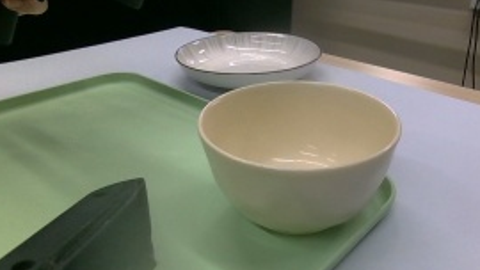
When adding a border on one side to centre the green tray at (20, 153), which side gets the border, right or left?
Left

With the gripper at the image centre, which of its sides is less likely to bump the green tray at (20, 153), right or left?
Right

